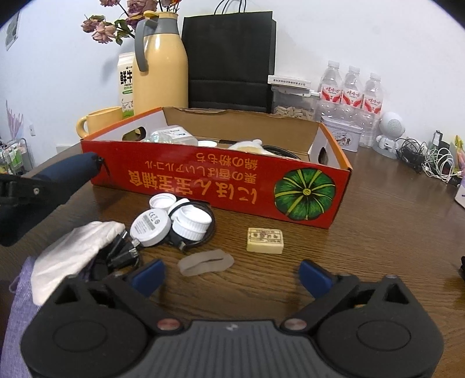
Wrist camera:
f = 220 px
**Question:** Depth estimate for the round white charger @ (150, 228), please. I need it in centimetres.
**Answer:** 18.0

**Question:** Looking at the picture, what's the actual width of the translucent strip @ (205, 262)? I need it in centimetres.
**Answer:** 1.7

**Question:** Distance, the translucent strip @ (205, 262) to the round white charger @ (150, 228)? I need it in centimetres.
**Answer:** 5.8

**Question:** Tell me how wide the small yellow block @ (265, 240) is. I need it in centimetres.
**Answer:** 3.1

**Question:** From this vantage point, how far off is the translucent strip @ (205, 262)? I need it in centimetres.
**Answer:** 16.8

